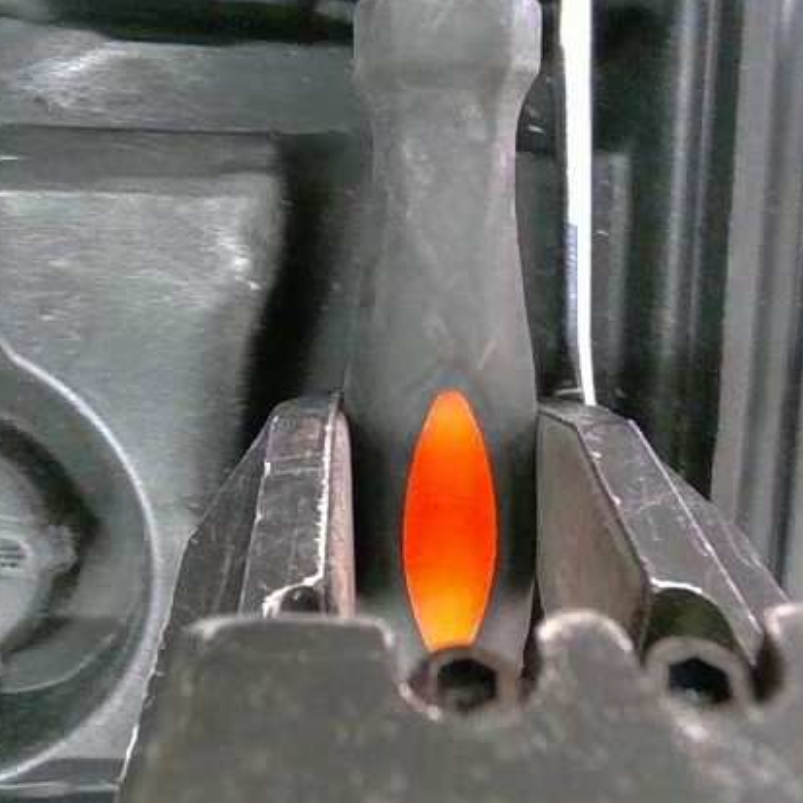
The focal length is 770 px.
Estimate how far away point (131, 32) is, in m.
0.10
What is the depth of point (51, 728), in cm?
9.6
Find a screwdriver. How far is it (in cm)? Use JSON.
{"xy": [440, 391], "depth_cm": 8.4}
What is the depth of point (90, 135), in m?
0.10
